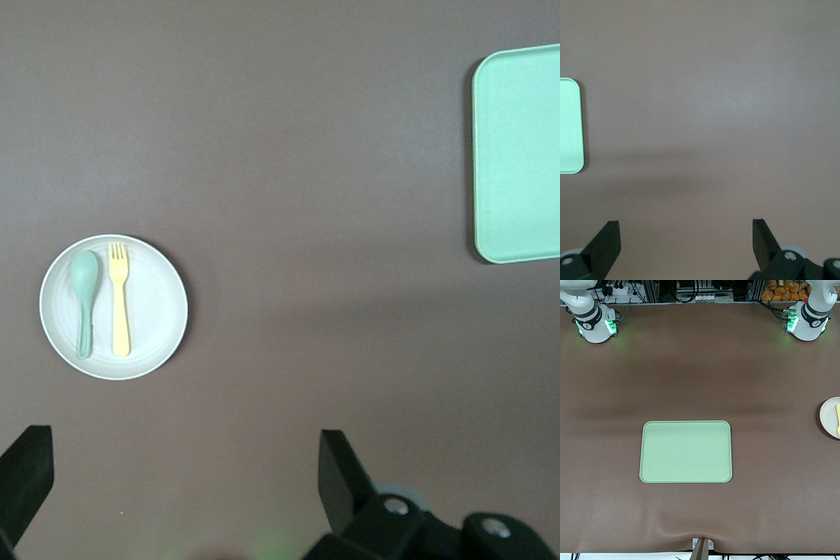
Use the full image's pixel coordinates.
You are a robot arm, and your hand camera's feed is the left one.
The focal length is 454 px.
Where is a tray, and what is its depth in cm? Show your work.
Position in the image: (531, 152)
Opposite edges: (527, 48), (527, 260)
Size in pixels = 260 − 48 = 212 px
True size ≈ 26.7 cm
Distance from the camera = focal length × true size / size in pixels = 454 × 26.7 / 212 = 57.2 cm
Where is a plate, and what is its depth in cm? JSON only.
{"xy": [156, 307], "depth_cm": 62.2}
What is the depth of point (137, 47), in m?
0.569
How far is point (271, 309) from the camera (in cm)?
62.2
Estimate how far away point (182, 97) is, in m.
0.579
